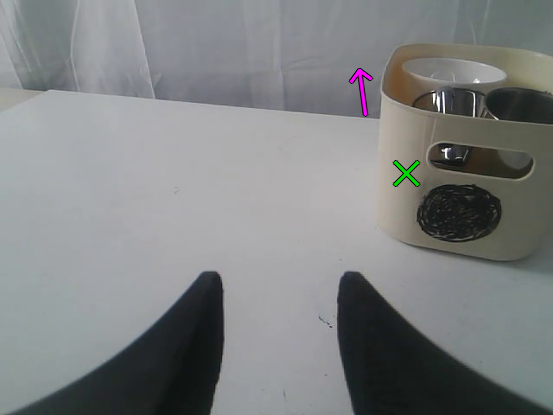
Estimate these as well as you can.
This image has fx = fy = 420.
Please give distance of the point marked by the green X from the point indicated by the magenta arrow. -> Somewhere around 42.7 cm.
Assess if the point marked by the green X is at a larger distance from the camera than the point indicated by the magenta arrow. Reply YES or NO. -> NO
